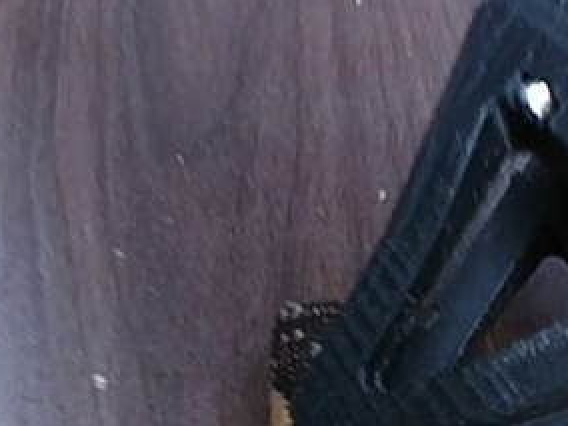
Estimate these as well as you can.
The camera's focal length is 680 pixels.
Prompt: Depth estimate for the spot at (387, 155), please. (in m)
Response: 0.176 m

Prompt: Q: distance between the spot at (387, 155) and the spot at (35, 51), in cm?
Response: 9.4 cm

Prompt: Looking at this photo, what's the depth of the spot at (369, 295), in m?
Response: 0.106 m

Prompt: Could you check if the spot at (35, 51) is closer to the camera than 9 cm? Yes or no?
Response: no

